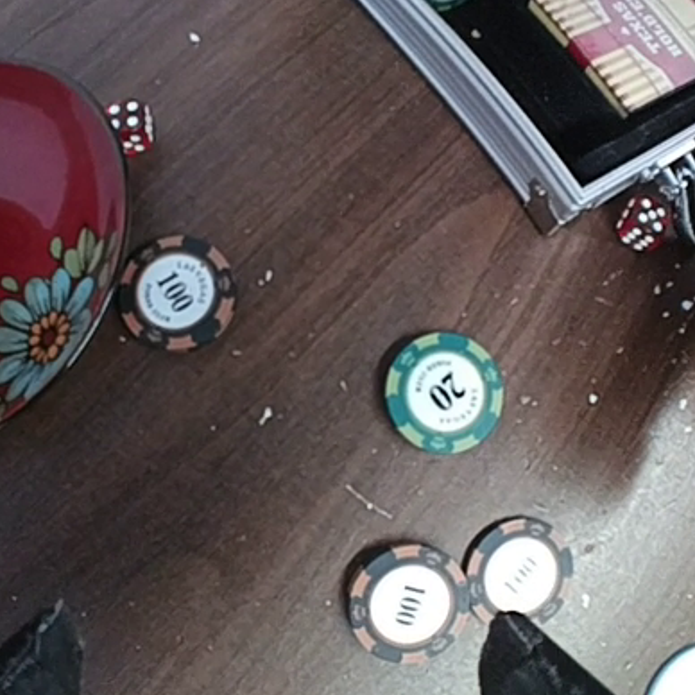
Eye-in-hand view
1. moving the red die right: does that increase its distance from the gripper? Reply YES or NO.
NO.
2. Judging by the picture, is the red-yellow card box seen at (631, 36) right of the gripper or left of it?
Right.
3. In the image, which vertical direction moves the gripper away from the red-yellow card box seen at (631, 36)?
Down.
